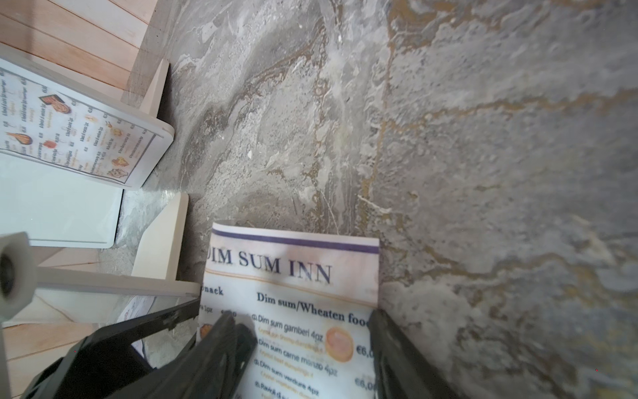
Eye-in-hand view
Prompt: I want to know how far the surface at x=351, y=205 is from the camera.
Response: 11 cm

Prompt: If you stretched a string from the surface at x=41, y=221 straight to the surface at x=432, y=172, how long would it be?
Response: 60 cm

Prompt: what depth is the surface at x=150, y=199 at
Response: 34 cm

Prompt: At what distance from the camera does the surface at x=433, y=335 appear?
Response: 8 cm

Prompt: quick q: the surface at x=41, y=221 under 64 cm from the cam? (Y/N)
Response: Y

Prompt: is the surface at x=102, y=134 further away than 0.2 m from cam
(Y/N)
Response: Y

